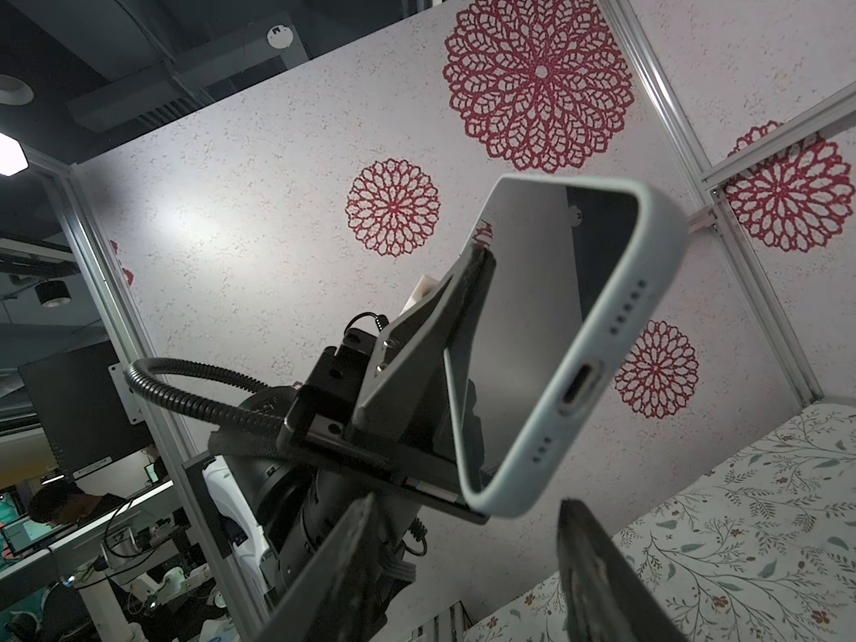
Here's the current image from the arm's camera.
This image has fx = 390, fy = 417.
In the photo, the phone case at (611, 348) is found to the right of the gripper.
